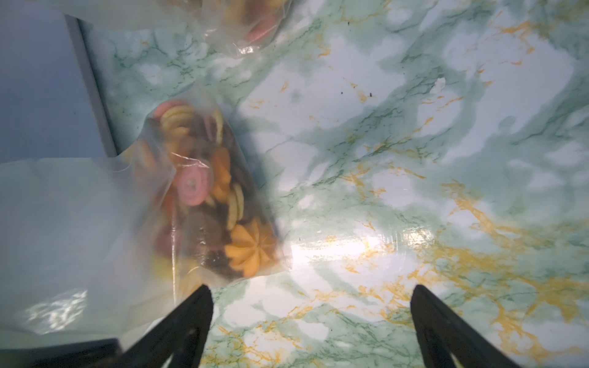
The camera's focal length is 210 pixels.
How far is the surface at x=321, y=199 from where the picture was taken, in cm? Around 17 cm.
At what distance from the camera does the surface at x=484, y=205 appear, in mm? Around 146 mm.
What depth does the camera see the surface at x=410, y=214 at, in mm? Around 157 mm.
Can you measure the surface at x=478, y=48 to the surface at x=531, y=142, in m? Around 0.07 m.
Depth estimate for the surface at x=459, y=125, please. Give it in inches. Around 6 in.
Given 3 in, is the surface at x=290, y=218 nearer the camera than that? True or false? False.
